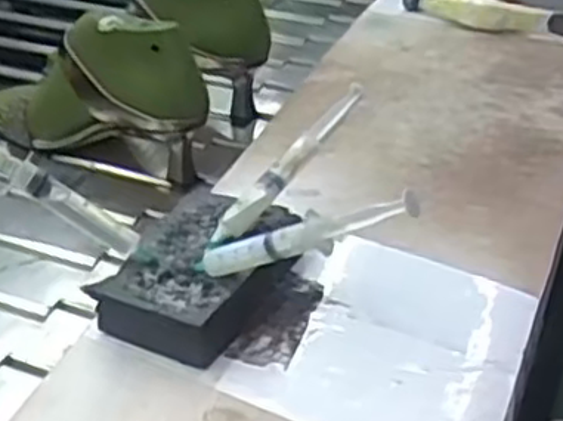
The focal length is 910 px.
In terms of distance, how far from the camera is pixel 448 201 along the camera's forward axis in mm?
672

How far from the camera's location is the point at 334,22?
1.093 metres

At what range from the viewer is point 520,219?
66.0cm

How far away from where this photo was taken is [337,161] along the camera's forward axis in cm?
71.0

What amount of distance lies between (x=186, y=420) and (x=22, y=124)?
434 millimetres

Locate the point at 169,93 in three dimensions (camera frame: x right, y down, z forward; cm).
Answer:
(-9.2, -9.5, 74.6)

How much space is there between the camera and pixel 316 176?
0.682 metres

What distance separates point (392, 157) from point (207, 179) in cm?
17.8

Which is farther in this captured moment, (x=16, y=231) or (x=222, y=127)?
(x=222, y=127)

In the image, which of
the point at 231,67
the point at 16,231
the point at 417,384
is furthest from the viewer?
the point at 231,67

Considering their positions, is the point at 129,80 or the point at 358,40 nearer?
the point at 129,80

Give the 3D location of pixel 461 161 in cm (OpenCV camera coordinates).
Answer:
(14.1, -3.8, 71.8)

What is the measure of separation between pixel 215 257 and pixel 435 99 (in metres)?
0.345

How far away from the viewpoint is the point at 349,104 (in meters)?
0.614

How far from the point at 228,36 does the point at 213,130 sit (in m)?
0.102

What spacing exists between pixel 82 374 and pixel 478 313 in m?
0.245

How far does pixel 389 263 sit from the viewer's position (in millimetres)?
606

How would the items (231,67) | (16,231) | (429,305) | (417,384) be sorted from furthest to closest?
(231,67)
(16,231)
(429,305)
(417,384)

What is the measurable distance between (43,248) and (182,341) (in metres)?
0.243

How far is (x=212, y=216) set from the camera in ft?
1.945

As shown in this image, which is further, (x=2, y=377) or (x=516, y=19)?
(x=516, y=19)

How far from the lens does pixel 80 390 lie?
19.87 inches

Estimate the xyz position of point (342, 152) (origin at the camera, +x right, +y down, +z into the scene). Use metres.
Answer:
(0.048, -0.045, 0.722)
